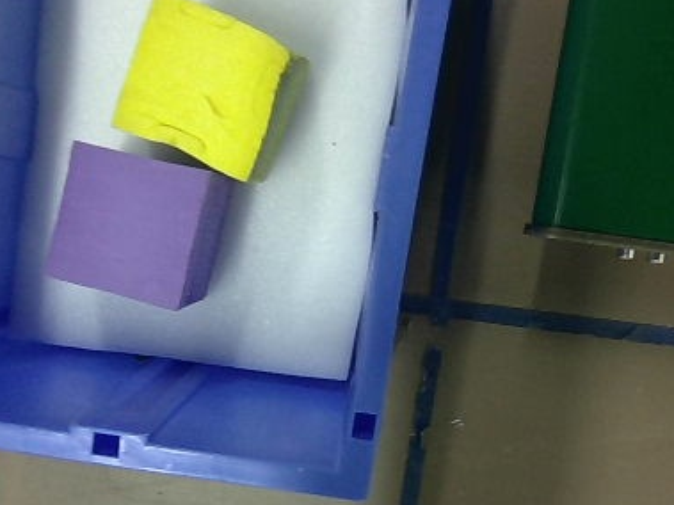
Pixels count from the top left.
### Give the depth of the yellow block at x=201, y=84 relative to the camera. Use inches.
13 inches

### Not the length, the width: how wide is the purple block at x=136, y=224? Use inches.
3 inches

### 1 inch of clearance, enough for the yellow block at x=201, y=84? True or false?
false

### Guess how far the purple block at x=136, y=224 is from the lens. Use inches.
14 inches

